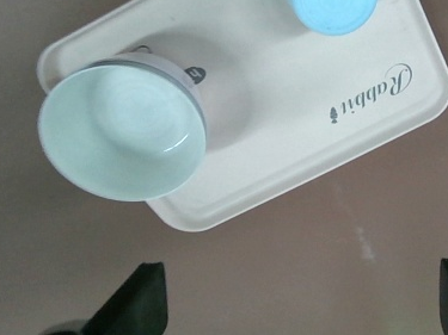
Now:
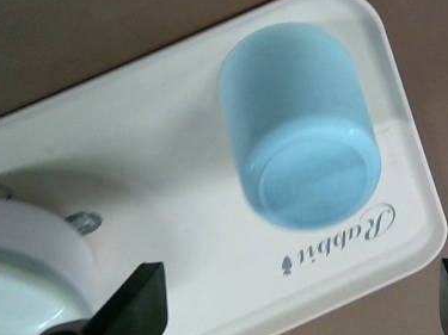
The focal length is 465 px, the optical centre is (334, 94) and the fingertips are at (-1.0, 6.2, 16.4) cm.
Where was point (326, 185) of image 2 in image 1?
out of view
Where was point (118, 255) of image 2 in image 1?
[217, 102]
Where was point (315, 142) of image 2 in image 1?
out of view
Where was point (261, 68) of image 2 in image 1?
out of view
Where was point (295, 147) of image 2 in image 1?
out of view
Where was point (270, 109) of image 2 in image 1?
out of view
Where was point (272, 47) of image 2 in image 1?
out of view
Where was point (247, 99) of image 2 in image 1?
out of view
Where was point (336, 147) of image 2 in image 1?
out of view
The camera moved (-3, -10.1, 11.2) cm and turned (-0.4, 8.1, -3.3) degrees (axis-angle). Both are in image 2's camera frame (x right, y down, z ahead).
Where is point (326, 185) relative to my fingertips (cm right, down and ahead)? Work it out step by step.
Same point in image 1: out of view, so can't triangulate
Estimated depth ≈ 17.9 cm
Right of the camera = (x - centre x) × depth / focal length = (326 - 334) × 17.9 / 465 = -0.3 cm
Down from the camera = (y - centre y) × depth / focal length = (185 - 94) × 17.9 / 465 = 3.5 cm
Offset = (right, down, depth) - fingertips = (-0.3, 3.5, 17.9) - (-1.0, 6.2, 16.4) = (0.7, -2.7, 1.5) cm
Would the fingertips close on that exact spot? no
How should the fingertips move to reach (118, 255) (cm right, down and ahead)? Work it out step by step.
Same point in image 1: (217, 102)
Lens distortion: small
Without the rotation = (217, 102) rotated by (0.4, -8.1, 3.3) degrees = (144, 90)
Parallax in y = 90 - 255 = -165 px
Pixels from centre = 90 - 94 = -4 px
Depth = (focal length × move down - pixels from centre × move ahead) / parallax = (465 × (-10.1) - (-4) × 11.2) / (-165) = (-4696.5 - (-44.8)) / (-165) = -4651.7 / (-165) = 28.2 cm
Right of the camera ≈ -13.2 cm
Down from the camera ≈ 9.9 cm
Offset = (right, down, depth) - fingertips = (-13.2, 9.9, 28.2) - (-1.0, 6.2, 16.4) = (-12.2, 3.7, 11.8) cm
Would the fingertips close on that exact spot? no
